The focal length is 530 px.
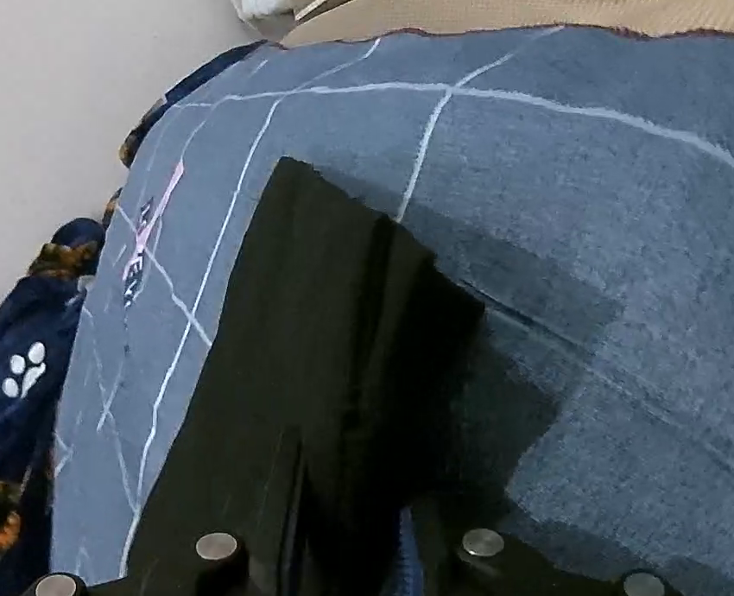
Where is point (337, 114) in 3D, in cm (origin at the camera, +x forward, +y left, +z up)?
(19.6, 1.1, 7.0)

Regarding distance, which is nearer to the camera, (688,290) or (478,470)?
(688,290)

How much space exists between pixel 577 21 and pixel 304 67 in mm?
144

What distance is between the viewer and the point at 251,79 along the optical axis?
32.1 cm

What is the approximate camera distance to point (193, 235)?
0.946 feet

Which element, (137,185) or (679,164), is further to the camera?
(137,185)

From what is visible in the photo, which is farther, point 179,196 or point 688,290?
point 179,196

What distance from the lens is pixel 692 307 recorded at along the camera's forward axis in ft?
0.274

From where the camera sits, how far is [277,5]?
1.778 ft

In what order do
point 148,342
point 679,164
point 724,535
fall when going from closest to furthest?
point 724,535, point 679,164, point 148,342

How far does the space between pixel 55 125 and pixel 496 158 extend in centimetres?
64.3

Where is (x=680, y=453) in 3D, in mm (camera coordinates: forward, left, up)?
(78, -55, -26)

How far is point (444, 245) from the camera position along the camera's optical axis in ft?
0.435

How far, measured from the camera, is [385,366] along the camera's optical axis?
0.109 m

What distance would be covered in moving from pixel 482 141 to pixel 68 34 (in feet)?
2.155

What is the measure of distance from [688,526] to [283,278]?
0.120 meters

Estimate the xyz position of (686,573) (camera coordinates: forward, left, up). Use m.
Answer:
(0.071, -0.056, -0.047)

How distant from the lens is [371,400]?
0.353ft

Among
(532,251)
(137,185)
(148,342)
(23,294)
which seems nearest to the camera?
(532,251)

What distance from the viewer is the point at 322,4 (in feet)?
1.380

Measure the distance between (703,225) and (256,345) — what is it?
0.404 feet

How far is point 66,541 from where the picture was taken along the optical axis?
1.422 ft

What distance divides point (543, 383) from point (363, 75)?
0.148m
